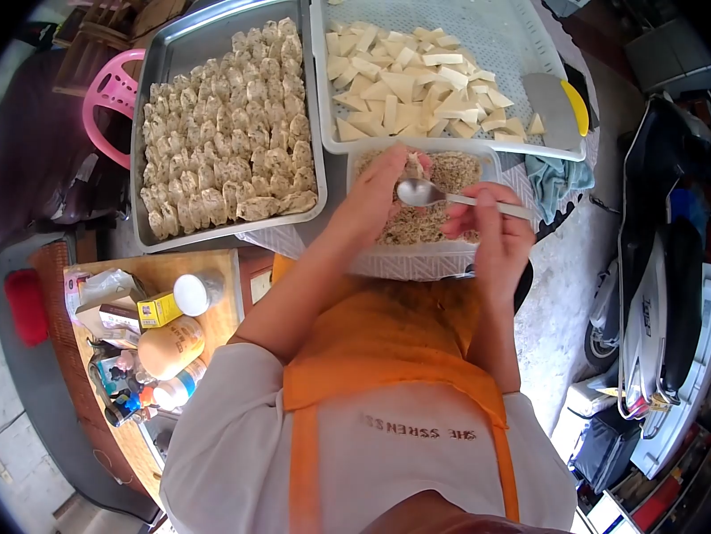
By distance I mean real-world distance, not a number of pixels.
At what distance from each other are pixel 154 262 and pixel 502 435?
753 millimetres

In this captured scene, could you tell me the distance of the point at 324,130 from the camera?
13.02 inches

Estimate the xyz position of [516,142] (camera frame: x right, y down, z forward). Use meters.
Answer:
(0.257, -0.204, 0.350)

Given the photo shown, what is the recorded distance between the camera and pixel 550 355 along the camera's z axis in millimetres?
1139

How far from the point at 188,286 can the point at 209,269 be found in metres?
0.091

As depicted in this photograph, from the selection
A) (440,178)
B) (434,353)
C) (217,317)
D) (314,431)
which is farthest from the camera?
(217,317)

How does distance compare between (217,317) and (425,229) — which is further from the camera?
(217,317)

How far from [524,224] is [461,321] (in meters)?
0.289

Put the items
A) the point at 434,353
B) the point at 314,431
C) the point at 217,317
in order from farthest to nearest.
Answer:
the point at 217,317, the point at 434,353, the point at 314,431

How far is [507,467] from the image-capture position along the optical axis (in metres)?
0.161

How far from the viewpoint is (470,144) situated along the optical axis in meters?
0.334

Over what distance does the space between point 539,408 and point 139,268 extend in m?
1.945

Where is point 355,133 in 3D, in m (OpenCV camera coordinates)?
(-0.001, -0.193, 0.362)

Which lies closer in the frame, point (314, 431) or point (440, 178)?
point (314, 431)

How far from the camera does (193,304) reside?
45.4 centimetres

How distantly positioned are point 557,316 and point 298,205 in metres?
1.395

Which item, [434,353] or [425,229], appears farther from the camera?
[425,229]

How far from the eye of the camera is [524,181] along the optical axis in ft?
1.281

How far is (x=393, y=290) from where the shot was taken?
467 mm

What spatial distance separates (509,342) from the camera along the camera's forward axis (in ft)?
0.980

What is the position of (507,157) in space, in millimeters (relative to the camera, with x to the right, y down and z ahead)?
(254, -188, 382)

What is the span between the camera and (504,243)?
0.221 m

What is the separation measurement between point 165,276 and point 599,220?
1887mm
